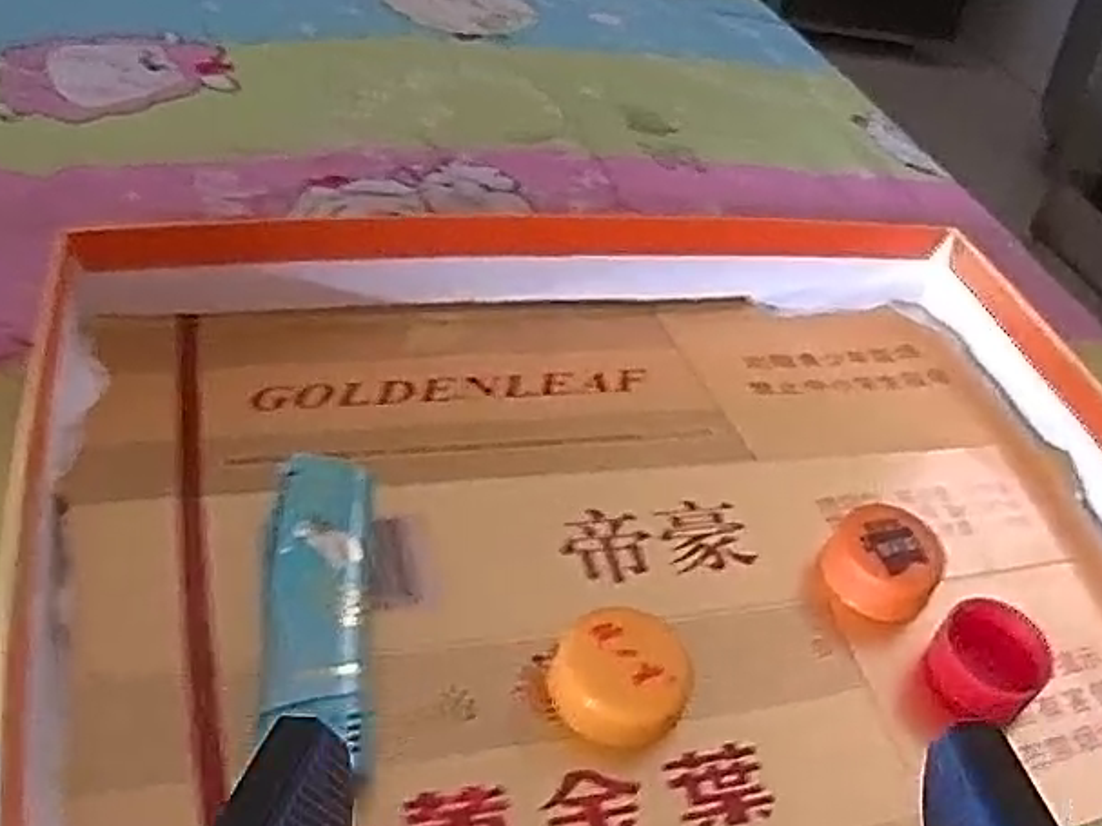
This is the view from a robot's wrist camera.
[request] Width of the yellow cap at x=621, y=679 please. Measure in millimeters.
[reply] Approximately 30 mm.
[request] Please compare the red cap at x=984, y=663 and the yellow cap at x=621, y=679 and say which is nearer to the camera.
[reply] Should be the yellow cap.
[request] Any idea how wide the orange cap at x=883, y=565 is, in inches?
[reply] It's about 1.1 in across.
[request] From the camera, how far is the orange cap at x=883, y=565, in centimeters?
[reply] It's 26.9 cm away.
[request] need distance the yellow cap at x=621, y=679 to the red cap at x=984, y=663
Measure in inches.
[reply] My estimate is 3.8 in.
